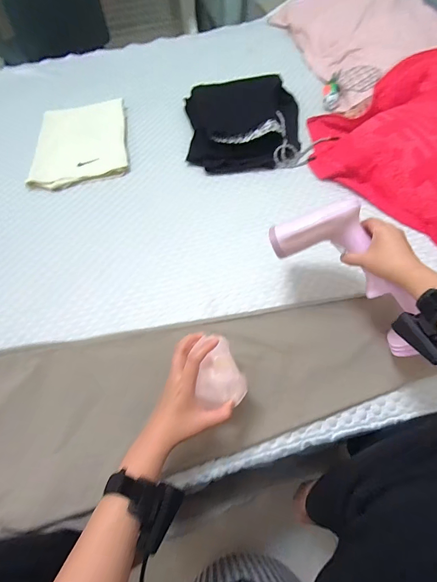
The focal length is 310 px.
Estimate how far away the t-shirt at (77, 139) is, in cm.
84.6
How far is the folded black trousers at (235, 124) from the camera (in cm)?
79.6
